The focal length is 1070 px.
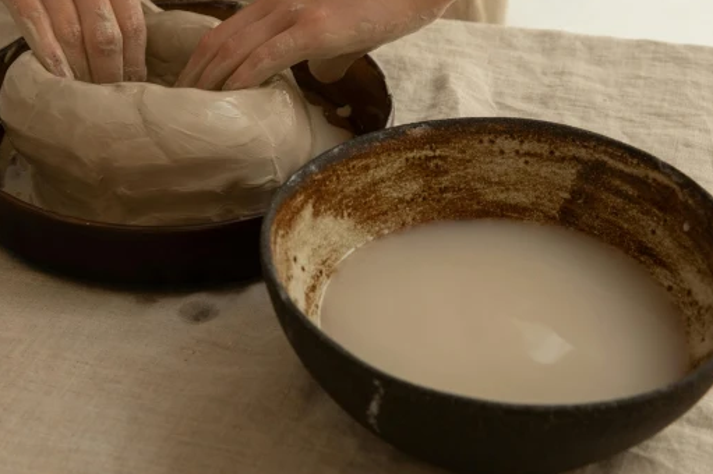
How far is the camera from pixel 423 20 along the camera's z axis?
0.76 metres

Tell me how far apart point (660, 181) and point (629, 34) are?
1418 millimetres

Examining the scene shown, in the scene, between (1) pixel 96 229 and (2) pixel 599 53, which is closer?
(1) pixel 96 229

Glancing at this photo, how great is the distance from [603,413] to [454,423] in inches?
2.7

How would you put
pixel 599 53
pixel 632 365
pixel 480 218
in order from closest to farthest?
pixel 632 365
pixel 480 218
pixel 599 53

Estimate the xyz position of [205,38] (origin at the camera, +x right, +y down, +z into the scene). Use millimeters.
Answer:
(-105, -139, 740)

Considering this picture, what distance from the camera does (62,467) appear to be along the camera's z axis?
574 millimetres

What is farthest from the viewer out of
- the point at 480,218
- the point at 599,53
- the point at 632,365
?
the point at 599,53

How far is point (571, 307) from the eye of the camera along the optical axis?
638 millimetres

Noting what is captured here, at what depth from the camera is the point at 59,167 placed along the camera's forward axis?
2.35ft

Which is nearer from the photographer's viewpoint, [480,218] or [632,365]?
[632,365]

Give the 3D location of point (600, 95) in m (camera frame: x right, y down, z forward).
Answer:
(0.21, -0.12, 0.92)

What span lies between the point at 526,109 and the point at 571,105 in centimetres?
4

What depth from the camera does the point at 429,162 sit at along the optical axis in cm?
69

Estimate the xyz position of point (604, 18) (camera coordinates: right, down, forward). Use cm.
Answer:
(47, -42, 205)

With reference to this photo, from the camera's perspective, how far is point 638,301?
0.64m

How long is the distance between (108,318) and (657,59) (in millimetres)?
558

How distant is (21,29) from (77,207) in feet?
0.44

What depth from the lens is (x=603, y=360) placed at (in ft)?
1.98

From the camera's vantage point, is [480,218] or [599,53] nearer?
[480,218]

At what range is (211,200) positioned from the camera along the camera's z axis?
0.72 m

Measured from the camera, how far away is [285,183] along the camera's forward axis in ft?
2.02

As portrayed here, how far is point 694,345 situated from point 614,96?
0.36 meters
